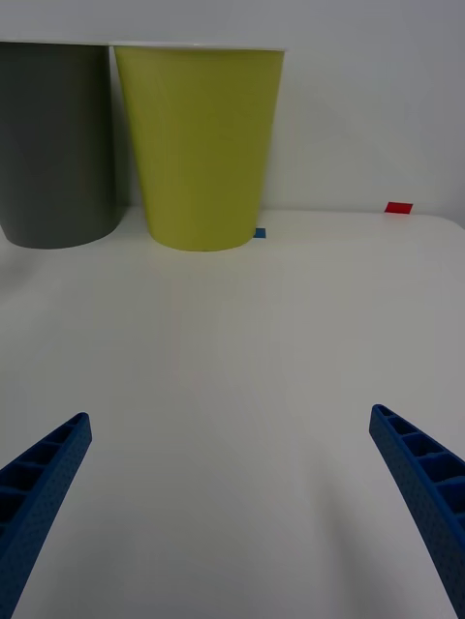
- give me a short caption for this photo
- two bins on a white table
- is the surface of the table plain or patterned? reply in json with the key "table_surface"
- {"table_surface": "plain"}
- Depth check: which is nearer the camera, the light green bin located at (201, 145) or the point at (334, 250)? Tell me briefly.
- The light green bin located at (201, 145) is the nearer one.
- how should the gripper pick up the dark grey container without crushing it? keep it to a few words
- grip the rim gently
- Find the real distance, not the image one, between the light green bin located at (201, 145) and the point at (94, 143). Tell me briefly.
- 15.6 cm
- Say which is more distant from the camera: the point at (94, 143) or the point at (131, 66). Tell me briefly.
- It's the point at (94, 143).
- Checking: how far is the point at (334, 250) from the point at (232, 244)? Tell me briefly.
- Close to 13.9 cm.
